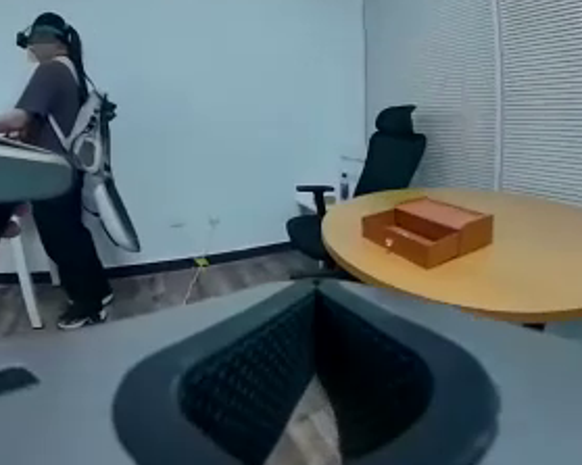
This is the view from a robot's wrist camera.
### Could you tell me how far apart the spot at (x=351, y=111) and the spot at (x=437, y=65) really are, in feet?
3 feet

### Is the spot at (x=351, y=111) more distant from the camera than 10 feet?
no

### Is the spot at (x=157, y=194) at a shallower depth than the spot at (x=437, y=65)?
no

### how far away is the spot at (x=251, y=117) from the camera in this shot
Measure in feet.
7 feet

